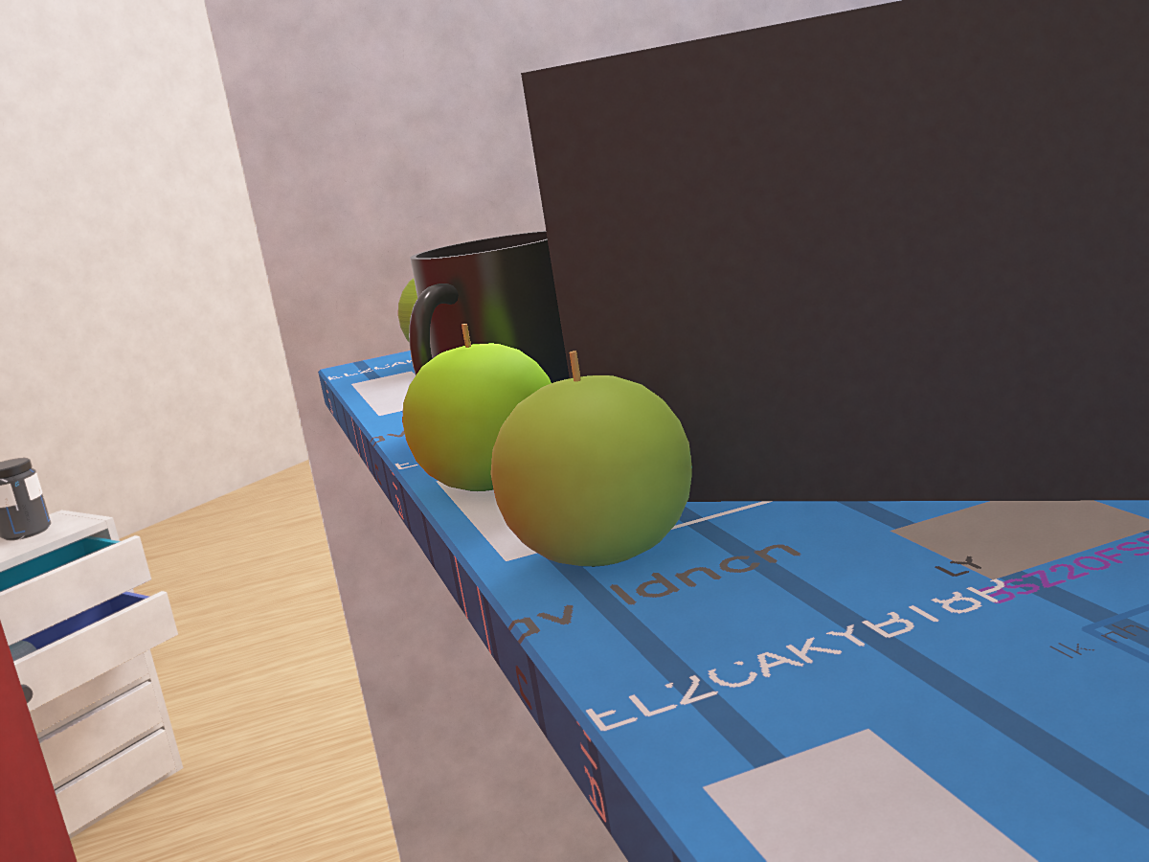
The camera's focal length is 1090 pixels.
What distance separates the spot at (430, 117) from the camera? Report lengths in m.
1.069
Figure out whether the spot at (689, 515) or the spot at (317, 282) is nearer the camera.
spot at (689, 515)
Please tell me whether the spot at (20, 427) or the spot at (711, 804) is farther from the camera.
spot at (20, 427)
Estimate the distance from the camera to the spot at (502, 499). Report lengths in m.
0.369
Determine the distance from the spot at (20, 427) to the spot at (317, 282). Report lengths in m.
2.259
How far does the camera sit from the spot at (678, 292)? Report lengths in m.
0.407
Find the real distance, not the image one, between the spot at (689, 515) and the spot at (678, 292). Report lengths in m.
0.084
